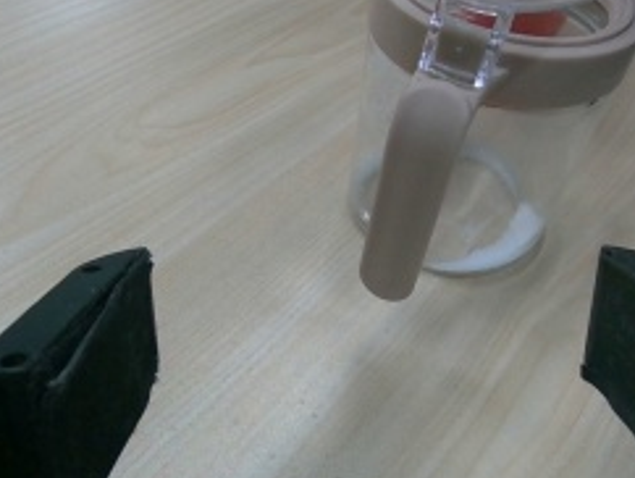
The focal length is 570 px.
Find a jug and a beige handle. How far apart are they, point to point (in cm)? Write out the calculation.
Jug: pixel (434, 203), depth: about 14.6 cm
Beige handle: pixel (436, 106), depth: about 13.3 cm
Difference in the image plane: about 2.2 cm
Depth difference = 14.6 - 13.3 = 1.3 cm
Straight-line distance = sqrt(difference in the image plane^2 + depth difference^2) = sqrt(2.2^2 + 1.3^2) = 2.6 cm
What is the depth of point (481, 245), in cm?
20.2
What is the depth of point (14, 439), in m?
0.062
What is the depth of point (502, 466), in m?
0.166
